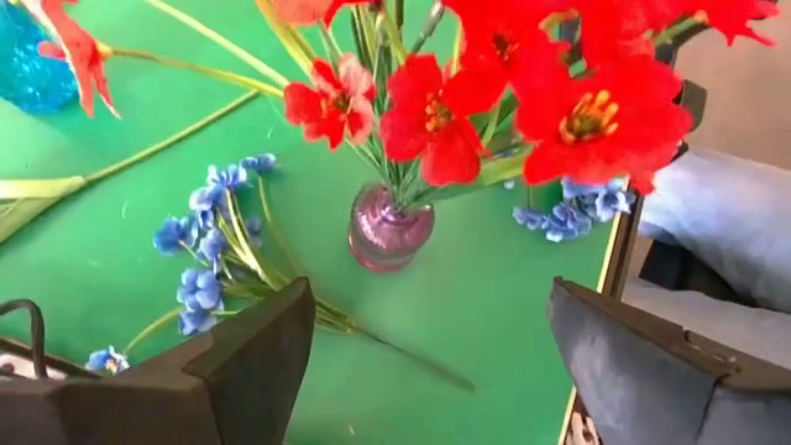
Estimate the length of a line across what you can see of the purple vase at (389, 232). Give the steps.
Actual span ≈ 5.4 cm
Edge pixels: (351, 215), (420, 247)
Apparent span = √((420 - 351)² + (247 - 215)²) = 76 px
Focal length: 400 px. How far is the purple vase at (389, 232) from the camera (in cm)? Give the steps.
Depth = focal length · actual span / apparent span = 400 · 5.4 / 76 = 28.4 cm
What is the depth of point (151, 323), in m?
0.329
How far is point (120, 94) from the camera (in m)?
0.368
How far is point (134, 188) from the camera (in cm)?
35.2
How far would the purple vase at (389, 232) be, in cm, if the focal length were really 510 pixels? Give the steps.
Depth = focal length · actual span / apparent span = 510 · 5.4 / 76 = 36.2 cm
